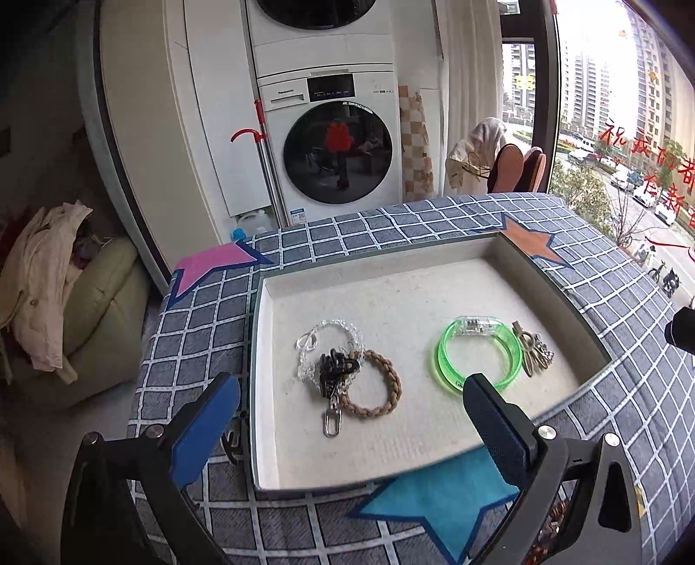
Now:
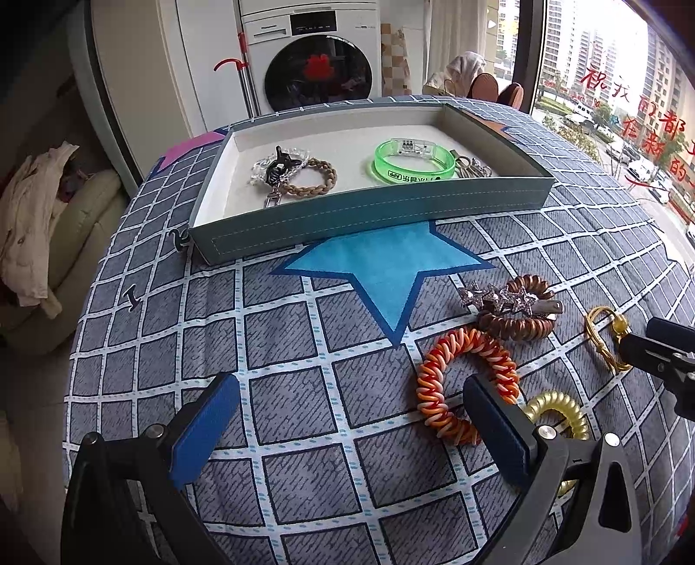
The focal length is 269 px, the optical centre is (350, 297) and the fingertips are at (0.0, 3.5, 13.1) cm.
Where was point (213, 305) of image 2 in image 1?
[293, 541]
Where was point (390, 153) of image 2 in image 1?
[453, 335]
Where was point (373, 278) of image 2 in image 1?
[442, 519]
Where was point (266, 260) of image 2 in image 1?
[338, 500]
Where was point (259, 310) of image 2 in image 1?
[341, 551]
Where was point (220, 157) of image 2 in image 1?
[257, 329]
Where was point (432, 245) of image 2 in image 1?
[495, 477]
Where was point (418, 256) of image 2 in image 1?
[482, 490]
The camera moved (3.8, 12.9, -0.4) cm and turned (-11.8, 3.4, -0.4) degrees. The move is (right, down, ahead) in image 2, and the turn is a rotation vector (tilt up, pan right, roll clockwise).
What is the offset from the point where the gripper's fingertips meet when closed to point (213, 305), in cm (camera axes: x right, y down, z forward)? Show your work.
Same point in image 1: (293, 541)
Lens distortion: too large to triangulate
Depth by eye ≈ 15.2 cm
Right of the camera ≈ -8.5 cm
Down from the camera ≈ 0.5 cm
From the fingertips = (right, down, depth) - fingertips = (-8.5, 0.5, 15.2) - (0.0, 3.5, 13.1) = (-8.5, -3.0, 2.1) cm
Would the fingertips close on that exact spot? no
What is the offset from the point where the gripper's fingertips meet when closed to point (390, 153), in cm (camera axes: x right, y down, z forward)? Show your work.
Same point in image 1: (453, 335)
Lens distortion: too large to triangulate
Depth by eye ≈ 23.6 cm
Right of the camera ≈ 4.0 cm
Down from the camera ≈ -14.2 cm
From the fingertips = (right, down, depth) - fingertips = (4.0, -14.2, 23.6) - (0.0, 3.5, 13.1) = (4.0, -17.7, 10.5) cm
Would the fingertips close on that exact spot? no
